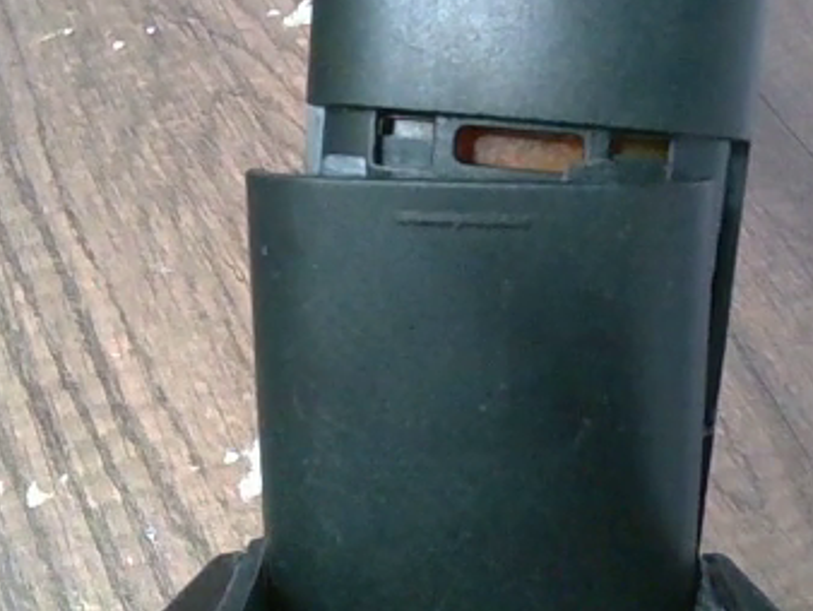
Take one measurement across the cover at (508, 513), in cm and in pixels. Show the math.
Actual size ≈ 3.9 cm
Edge pixels: (264, 509), (697, 517)
Size in pixels = √((697 - 264)² + (517 - 509)²) = 433 px
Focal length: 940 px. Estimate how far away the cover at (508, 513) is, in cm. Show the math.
Distance = focal length · actual size / size in pixels = 940 · 3.9 / 433 = 8.5 cm
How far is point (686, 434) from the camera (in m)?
0.083
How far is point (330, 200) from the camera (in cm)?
7.7
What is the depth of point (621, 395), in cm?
7.8
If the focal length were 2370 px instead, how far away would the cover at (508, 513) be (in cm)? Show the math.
Distance = focal length · actual size / size in pixels = 2370 · 3.9 / 433 = 21.3 cm
